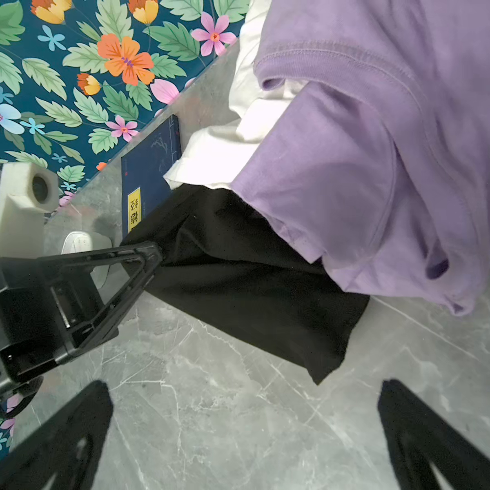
Operator: Gripper pointing at the white garment at (221, 148) with under 3 centimeters of offset from its axis? Write 1 for yes and 0 for no.
Robot: 0
Operator: Would the jaws have to travel up or down in the wrist-cam image to be aimed directly at the lavender garment at (386, 176)?
Robot: up
Operator: What advance is still needed to bring the fingertips level with the lavender garment at (386, 176)?
Robot: 10.3 centimeters
Operator: For the next grasp on the blue book at (150, 159), shift left or shift right?
Robot: left
Operator: what sideways move puts the gripper in line with the lavender garment at (386, 176)?
Robot: 9.0 centimeters right
Operator: how much to nudge the hand left or right for the cloth at (231, 274)
Robot: 0.7 centimeters left
Operator: What forward advance puts the fingertips level with the cloth at (231, 274)?
Robot: 14.0 centimeters
Operator: Along the line the hand is pointing, how far ahead of the fingertips does the blue book at (150, 159) lie?
Robot: 37.3 centimeters
